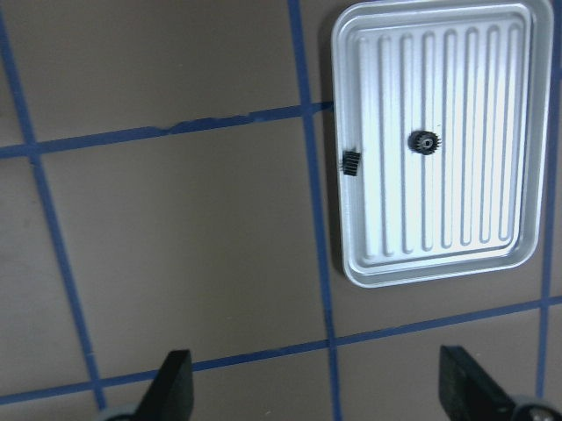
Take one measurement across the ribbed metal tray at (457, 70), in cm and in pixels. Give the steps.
Physical size ≈ 20.3 cm
Edges: (337, 144), (545, 140)
Size in pixels = √((545 − 337)² + (144 − 140)²) = 208 px
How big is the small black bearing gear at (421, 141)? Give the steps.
Physical size ≈ 2.7 cm
Edges: (410, 137), (438, 147)
Size in pixels = √((438 − 410)² + (147 − 137)²) = 30 px
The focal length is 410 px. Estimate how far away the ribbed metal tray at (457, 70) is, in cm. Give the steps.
Distance = focal length × physical size ÷ size in pixels = 410 × 20.3 ÷ 208 = 40.0 cm
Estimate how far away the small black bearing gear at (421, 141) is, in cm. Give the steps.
Distance = focal length × physical size ÷ size in pixels = 410 × 2.7 ÷ 30 = 36.9 cm
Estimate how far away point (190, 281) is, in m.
0.397
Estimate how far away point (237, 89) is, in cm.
35.7
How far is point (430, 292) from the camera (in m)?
0.426
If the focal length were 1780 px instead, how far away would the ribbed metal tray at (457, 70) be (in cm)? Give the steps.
Distance = focal length × physical size ÷ size in pixels = 1780 × 20.3 ÷ 208 = 173.7 cm
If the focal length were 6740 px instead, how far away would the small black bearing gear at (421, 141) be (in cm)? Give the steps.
Distance = focal length × physical size ÷ size in pixels = 6740 × 2.7 ÷ 30 = 606.6 cm
